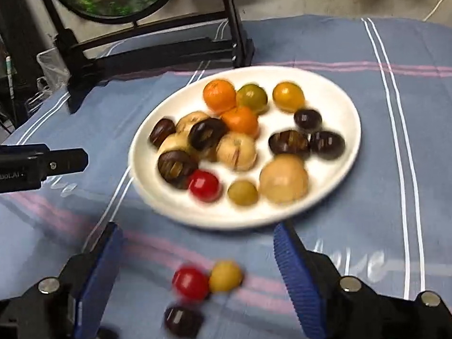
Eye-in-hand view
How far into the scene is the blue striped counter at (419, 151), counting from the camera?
It's about 23.9 centimeters away.

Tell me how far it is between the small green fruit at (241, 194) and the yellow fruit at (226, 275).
Close to 7.5 centimeters.

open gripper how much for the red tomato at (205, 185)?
3.4 centimeters wide.

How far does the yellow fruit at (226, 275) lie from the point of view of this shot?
I'd say 21.2 centimeters.

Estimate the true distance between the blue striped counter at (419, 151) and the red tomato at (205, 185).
My estimate is 22.3 centimeters.

